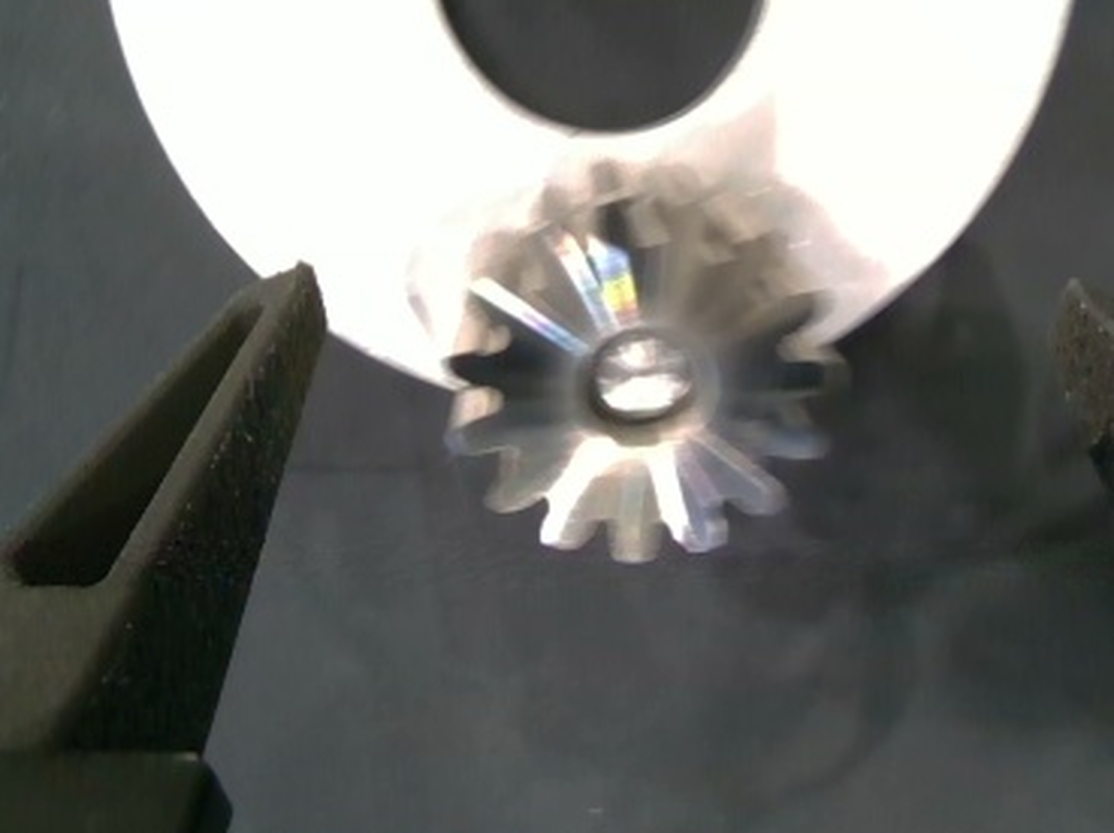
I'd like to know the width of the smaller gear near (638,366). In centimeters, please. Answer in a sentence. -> The smaller gear near (638,366) is roughly 4.0 cm across.
